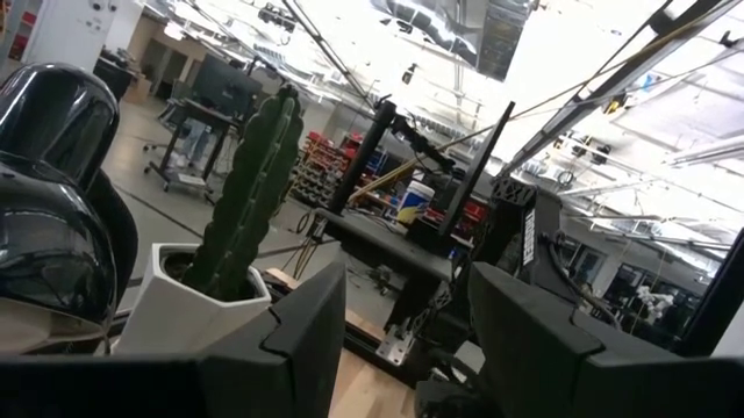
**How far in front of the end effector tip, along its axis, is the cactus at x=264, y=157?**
~11.4 inches

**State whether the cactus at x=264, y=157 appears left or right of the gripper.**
Left

